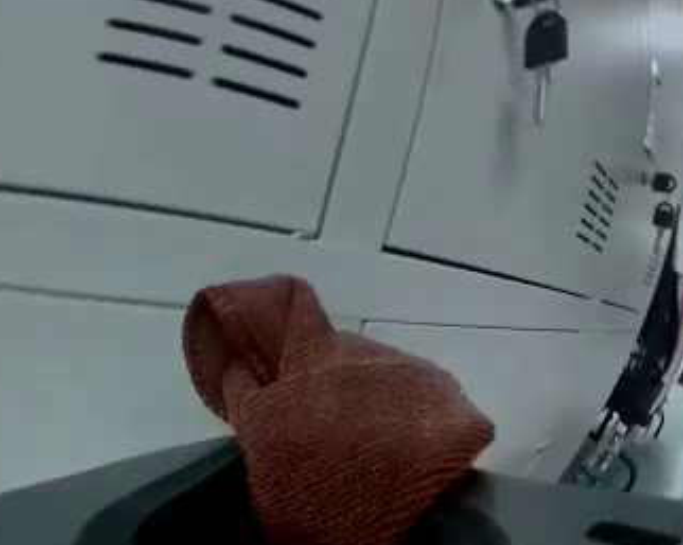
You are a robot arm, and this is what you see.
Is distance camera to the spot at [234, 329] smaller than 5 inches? yes
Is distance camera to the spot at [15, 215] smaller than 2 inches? no
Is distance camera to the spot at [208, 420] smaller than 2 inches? no
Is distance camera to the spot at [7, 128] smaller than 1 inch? no
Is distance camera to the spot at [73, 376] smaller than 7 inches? yes
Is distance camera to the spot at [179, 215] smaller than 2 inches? no
